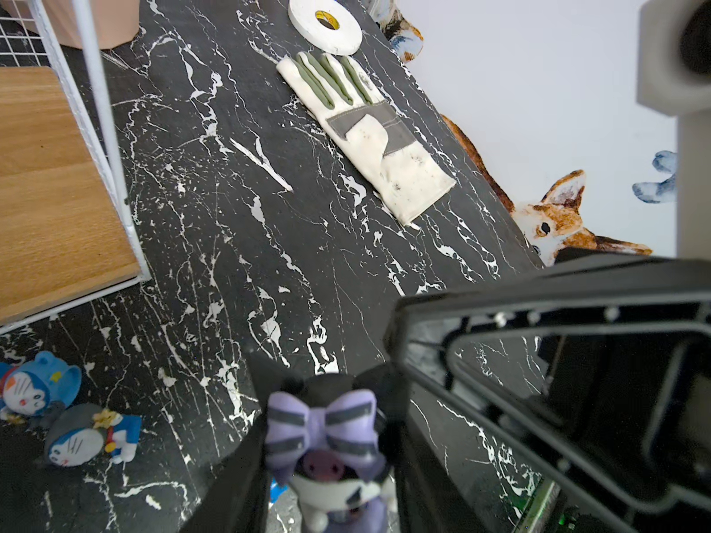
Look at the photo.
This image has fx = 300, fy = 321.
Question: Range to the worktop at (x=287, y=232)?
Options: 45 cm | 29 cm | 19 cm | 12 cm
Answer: 29 cm

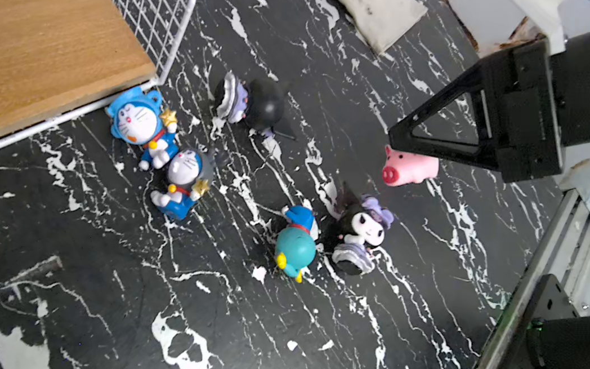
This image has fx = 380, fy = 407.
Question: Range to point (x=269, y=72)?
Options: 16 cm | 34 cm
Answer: 34 cm

